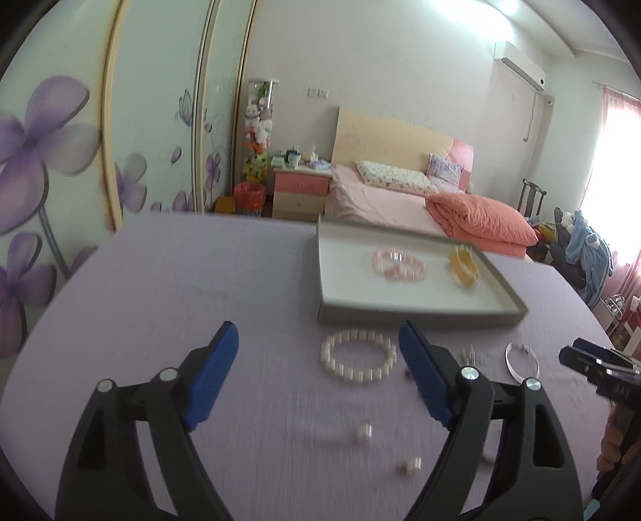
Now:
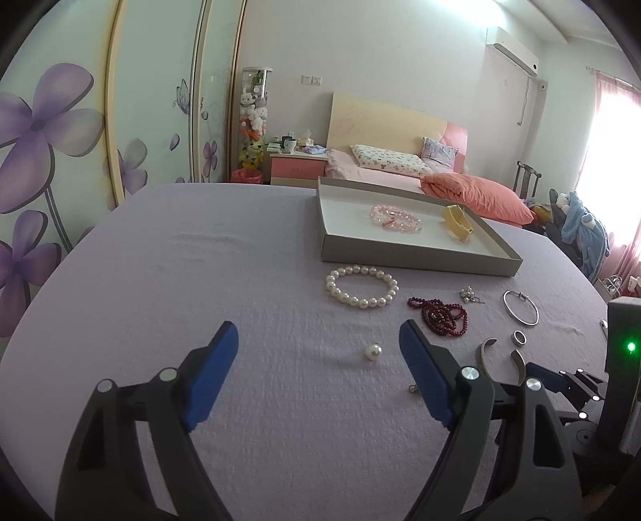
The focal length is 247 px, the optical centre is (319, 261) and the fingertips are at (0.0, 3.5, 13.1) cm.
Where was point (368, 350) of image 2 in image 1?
[359, 432]
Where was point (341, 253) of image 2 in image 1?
[338, 318]
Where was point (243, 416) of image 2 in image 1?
[234, 492]
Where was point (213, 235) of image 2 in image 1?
[205, 286]
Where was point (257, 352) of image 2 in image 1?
[248, 431]
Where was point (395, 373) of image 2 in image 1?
[384, 452]
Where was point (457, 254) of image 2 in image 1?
[461, 315]
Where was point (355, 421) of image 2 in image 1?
[341, 500]
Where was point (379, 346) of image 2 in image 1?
[371, 425]
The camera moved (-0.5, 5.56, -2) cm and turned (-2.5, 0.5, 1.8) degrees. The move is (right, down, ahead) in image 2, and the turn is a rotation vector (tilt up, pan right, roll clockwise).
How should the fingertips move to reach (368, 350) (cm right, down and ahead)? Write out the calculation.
In image 1: (359, 432)
Lens distortion: too large to triangulate
Depth ≈ 18.1 cm
Right of the camera ≈ 3.8 cm
Down from the camera ≈ 6.9 cm
From the fingertips = (right, down, depth) - fingertips = (3.8, 6.9, 18.1) - (0.0, 3.5, 13.1) = (3.8, 3.4, 5.0) cm
If I closed now, would that point be between the fingertips? no
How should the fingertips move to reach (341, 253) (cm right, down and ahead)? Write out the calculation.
In image 1: (338, 318)
Lens distortion: small
With the camera's turn undone = (338, 318) rotated by (2.5, -0.5, -1.8) degrees = (337, 306)
Disparity in y = 306 - 253 = 53 px
Pixels from centre = 306 - 261 = 45 px
Depth = (focal length · move down - pixels from centre · move ahead) / disparity = (247 · 5.56 - 45 · (-2)) / 53 = (1373.32 - (-90)) / 53 = 1463.32 / 53 = 27.6 cm
Right of the camera = (x - centre x) · depth / focal length = (341 - 319) · 27.6 / 247 = 2.5 cm
Down from the camera = (y - centre y) · depth / focal length = (253 - 261) · 27.6 / 247 = -0.9 cm
From the fingertips = (right, down, depth) - fingertips = (2.5, -0.9, 27.6) - (0.0, 3.5, 13.1) = (2.5, -4.4, 14.5) cm
If I closed now, would that point be between the fingertips? no
